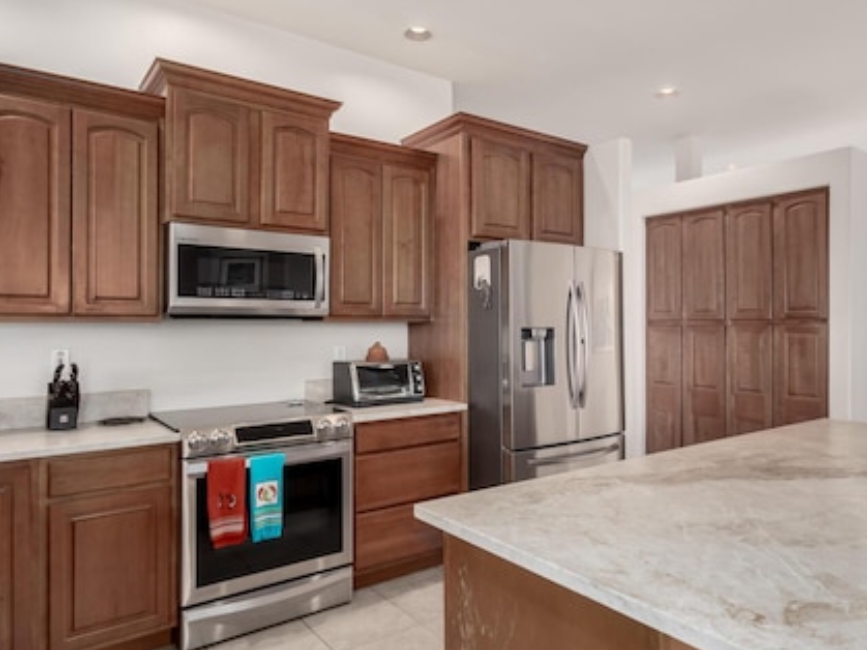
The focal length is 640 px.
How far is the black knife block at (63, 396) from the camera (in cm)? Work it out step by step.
Edge pixels: (62, 362), (62, 430)
Actual span ≈ 28.5 cm
Span in the image = 430 − 362 = 68 px
Depth = focal length × actual span / span in the image = 640 × 28.5 / 68 = 268.2 cm
